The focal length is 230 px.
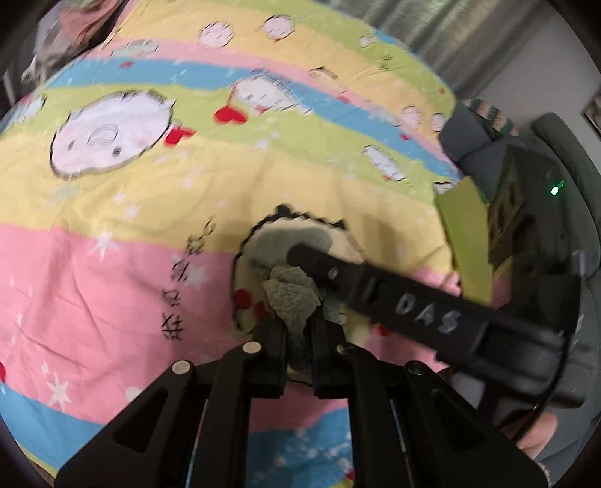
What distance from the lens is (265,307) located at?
144mm

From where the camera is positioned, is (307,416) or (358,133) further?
(358,133)

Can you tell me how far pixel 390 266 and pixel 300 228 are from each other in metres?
0.098

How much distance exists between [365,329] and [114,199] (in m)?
0.217

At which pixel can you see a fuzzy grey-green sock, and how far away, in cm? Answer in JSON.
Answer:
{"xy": [291, 297], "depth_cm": 9.9}

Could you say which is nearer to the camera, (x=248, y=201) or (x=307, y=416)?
(x=307, y=416)

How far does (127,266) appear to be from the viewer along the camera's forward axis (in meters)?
0.116

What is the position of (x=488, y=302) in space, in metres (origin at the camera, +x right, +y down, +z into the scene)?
(0.224, 0.067, 0.202)

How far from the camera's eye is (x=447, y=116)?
570 mm

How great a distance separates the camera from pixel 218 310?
0.129 metres

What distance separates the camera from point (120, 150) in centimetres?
14.7

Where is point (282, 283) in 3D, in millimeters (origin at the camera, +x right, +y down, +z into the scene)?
(-9, 17, 105)

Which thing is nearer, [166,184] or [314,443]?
[314,443]

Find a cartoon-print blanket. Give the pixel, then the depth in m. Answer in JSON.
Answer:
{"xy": [132, 225], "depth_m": 0.129}

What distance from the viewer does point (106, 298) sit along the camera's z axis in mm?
99

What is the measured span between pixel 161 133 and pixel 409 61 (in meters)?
0.665

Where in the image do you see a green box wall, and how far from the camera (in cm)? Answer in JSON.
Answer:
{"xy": [468, 233], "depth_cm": 25.8}

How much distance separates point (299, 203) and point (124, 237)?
0.481ft

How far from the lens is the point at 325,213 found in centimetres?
21.2

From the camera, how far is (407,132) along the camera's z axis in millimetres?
469

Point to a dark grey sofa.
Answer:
[564,158]
